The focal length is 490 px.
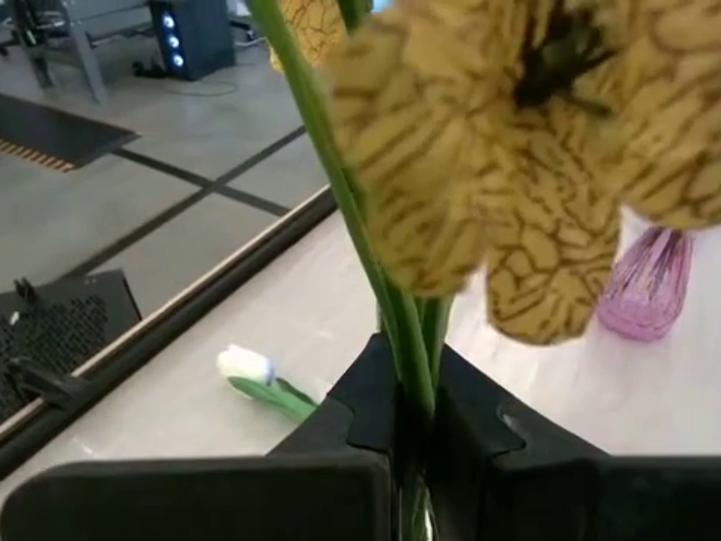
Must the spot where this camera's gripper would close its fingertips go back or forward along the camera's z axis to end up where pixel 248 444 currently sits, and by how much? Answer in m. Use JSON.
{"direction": "forward", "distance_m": 0.254}

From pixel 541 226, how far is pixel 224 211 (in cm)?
199.2

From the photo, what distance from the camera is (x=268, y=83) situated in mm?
2988

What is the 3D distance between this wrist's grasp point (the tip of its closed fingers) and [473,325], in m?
0.357

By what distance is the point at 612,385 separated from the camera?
1.313 ft

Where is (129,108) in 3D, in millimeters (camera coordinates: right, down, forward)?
(-1288, -901, 2711)

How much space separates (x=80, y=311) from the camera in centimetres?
83.4

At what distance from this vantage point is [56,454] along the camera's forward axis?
355mm

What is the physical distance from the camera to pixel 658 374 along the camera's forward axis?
408 mm

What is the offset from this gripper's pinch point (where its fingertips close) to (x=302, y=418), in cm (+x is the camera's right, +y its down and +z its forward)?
(-5.4, 9.1, 25.4)

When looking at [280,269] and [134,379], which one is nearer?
[134,379]

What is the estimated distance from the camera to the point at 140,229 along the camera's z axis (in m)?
1.894

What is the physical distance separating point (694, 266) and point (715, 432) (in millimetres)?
208

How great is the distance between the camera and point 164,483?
0.035 m

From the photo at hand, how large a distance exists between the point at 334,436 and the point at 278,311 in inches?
16.23

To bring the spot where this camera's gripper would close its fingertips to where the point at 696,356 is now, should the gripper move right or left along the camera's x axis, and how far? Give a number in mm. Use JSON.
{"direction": "right", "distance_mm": 284}

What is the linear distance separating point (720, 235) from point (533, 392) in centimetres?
34.5

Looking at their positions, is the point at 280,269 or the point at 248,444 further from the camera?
the point at 280,269

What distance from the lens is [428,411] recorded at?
0.080 metres

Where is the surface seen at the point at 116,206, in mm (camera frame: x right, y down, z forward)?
(-1019, -266, 2025)

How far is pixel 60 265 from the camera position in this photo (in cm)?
178.9

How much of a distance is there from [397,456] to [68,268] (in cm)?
202.3

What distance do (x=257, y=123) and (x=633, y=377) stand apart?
8.006ft

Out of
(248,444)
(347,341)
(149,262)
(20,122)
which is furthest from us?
(20,122)

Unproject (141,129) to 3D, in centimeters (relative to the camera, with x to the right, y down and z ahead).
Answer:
(-113.3, -72.7, 251.8)

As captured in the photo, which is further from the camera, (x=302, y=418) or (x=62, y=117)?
(x=62, y=117)

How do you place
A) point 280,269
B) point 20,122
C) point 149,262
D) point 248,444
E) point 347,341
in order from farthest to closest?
1. point 20,122
2. point 149,262
3. point 280,269
4. point 347,341
5. point 248,444
